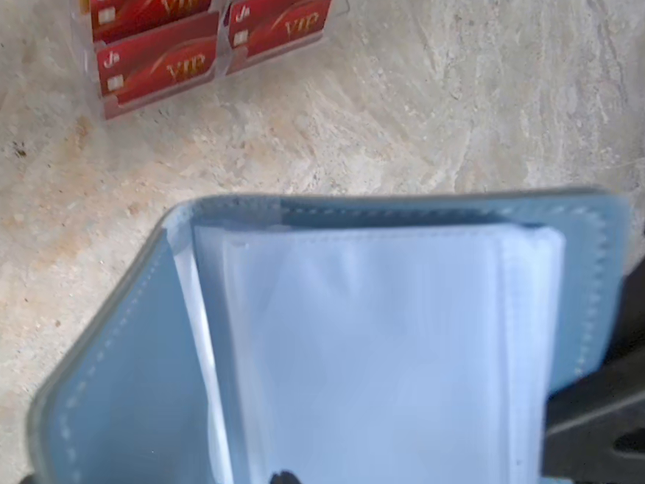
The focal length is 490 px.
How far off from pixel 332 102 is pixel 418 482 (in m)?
0.325

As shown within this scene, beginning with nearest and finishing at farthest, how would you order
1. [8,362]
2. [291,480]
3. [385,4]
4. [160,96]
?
1. [291,480]
2. [8,362]
3. [160,96]
4. [385,4]

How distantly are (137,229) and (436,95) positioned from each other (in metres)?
0.271

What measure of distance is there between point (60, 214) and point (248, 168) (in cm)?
14.0

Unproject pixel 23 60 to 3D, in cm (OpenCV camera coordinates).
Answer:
(-19.9, -11.5, 28.7)

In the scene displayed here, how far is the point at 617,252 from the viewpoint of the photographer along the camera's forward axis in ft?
0.342

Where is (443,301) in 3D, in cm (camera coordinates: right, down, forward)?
(1.9, 1.0, 9.9)

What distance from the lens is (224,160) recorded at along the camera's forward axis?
13.97 inches

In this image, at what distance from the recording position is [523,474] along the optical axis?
0.376 feet

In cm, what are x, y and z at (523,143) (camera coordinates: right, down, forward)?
(15.8, -7.9, 49.2)

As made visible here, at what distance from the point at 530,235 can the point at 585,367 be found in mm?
38

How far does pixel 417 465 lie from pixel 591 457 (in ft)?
0.119

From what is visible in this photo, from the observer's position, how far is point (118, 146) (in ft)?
1.037

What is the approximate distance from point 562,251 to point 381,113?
1.107 feet

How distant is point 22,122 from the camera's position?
0.932 feet

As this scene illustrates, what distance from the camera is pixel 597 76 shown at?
0.540 metres

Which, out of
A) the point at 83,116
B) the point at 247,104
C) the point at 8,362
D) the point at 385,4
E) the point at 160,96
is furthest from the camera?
the point at 385,4

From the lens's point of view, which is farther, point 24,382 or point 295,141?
point 295,141

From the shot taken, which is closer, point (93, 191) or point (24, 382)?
point (24, 382)

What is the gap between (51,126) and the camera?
294mm

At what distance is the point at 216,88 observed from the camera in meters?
0.356

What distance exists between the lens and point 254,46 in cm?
35.3

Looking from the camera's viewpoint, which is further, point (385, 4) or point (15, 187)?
point (385, 4)
